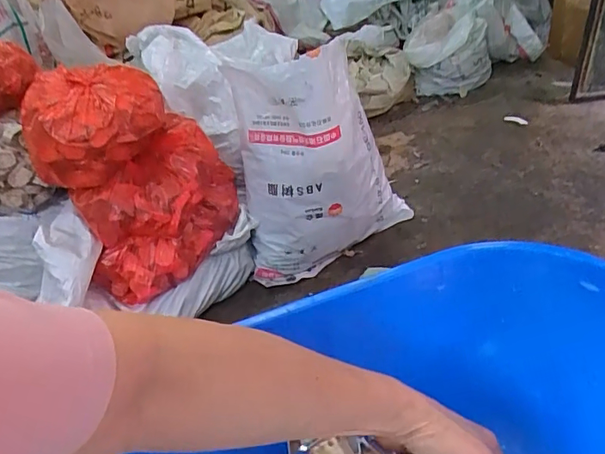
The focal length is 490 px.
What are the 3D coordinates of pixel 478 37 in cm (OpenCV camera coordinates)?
(78.2, -84.4, 217.1)

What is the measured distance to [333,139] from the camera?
1.113 metres

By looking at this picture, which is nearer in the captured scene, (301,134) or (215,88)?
(301,134)

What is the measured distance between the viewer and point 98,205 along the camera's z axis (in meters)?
1.034

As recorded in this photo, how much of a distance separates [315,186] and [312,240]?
16.2 cm

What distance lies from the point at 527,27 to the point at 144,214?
2165 mm

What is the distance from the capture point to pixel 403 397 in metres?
0.336

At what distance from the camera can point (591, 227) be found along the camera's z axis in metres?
1.359

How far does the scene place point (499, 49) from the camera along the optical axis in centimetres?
229.7

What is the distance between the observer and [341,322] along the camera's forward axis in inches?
16.25

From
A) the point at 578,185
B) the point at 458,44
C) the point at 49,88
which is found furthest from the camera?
the point at 458,44

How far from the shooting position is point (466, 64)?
2154mm

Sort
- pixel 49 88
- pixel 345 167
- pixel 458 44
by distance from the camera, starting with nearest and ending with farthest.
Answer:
1. pixel 49 88
2. pixel 345 167
3. pixel 458 44

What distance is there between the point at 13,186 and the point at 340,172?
74.1cm

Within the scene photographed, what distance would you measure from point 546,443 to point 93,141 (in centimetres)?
91.3

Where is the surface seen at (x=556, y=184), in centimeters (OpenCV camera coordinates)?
(80.0, -13.4, 153.7)

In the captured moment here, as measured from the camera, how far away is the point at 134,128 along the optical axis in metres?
1.012

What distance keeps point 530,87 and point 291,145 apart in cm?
155.7

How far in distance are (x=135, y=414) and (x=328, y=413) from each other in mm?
123

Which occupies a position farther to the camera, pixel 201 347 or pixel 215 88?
pixel 215 88

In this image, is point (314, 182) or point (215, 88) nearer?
point (314, 182)

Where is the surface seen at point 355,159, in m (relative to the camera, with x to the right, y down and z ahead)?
(0.130, -0.166, 1.198)

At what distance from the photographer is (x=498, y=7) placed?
2294 millimetres
